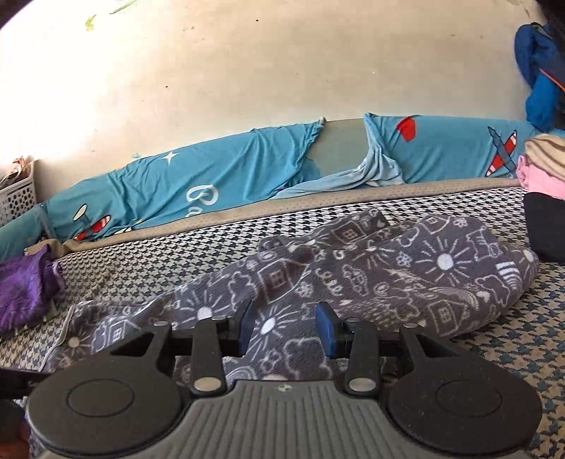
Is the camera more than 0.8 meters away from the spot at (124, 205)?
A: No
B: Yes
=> A
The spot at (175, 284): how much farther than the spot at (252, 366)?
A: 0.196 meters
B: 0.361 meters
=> A
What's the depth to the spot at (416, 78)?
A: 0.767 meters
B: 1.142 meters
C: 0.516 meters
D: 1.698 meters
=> C
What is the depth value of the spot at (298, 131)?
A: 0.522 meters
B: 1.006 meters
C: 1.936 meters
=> A
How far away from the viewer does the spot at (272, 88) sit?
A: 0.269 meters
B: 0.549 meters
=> B
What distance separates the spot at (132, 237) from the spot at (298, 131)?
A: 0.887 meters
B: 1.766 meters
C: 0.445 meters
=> C
